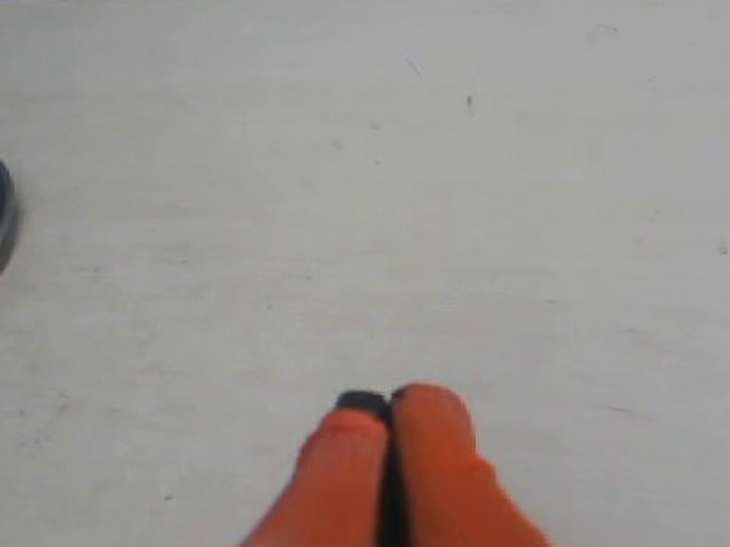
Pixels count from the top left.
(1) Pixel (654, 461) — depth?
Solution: Approx. 30.9 centimeters
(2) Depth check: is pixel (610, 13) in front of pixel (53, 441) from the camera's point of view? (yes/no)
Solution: No
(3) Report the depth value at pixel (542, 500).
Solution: Approx. 30.5 centimeters
